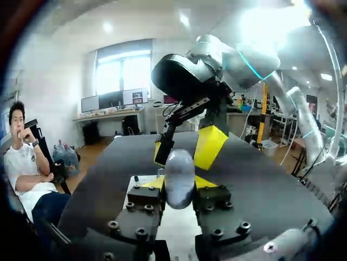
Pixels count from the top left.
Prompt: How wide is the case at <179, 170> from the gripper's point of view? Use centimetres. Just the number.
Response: 2.4

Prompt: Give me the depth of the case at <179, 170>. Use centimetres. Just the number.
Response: 7.8

